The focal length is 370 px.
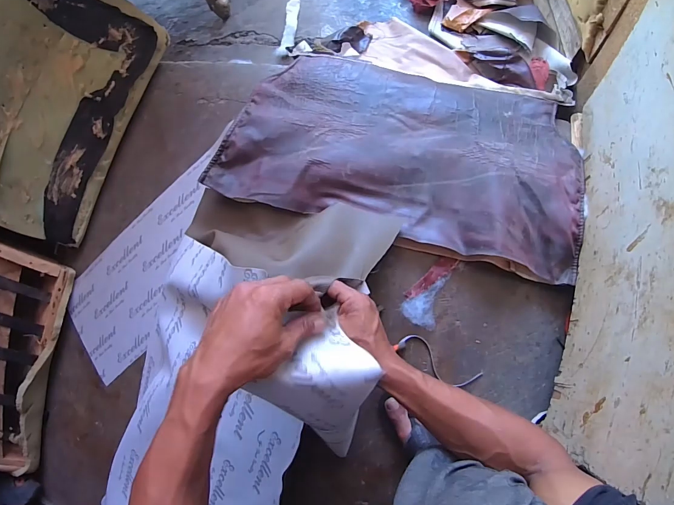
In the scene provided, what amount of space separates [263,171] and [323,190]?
113 millimetres

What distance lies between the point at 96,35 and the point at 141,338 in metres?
0.645

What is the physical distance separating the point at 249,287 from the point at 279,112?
452 mm

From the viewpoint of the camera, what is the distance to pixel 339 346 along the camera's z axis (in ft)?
1.215

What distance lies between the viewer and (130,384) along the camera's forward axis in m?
0.615

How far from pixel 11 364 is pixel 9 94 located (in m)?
0.556

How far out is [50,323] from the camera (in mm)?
611

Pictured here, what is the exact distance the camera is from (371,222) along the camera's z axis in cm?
57.5

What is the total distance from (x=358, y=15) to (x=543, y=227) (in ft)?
2.448

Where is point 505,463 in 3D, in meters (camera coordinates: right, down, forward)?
(0.184, 0.231, 0.326)

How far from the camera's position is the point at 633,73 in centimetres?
36.5

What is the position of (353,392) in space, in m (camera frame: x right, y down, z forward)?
(0.018, 0.142, 0.360)

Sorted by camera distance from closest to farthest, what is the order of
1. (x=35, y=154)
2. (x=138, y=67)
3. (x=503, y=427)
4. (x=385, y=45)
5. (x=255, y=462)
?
1. (x=503, y=427)
2. (x=255, y=462)
3. (x=35, y=154)
4. (x=138, y=67)
5. (x=385, y=45)

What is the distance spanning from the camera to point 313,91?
2.198 ft

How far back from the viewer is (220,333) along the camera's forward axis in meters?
0.306

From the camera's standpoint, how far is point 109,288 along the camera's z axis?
2.153ft

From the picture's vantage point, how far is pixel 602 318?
410 millimetres

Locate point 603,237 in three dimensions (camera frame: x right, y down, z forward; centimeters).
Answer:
(39.8, -1.2, 45.2)

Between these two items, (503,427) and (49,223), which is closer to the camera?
(503,427)

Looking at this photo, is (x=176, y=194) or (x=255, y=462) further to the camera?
(x=176, y=194)

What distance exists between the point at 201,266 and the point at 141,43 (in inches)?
21.76

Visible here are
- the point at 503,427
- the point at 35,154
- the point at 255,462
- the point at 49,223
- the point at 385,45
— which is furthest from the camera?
the point at 385,45

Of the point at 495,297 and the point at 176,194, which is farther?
the point at 176,194
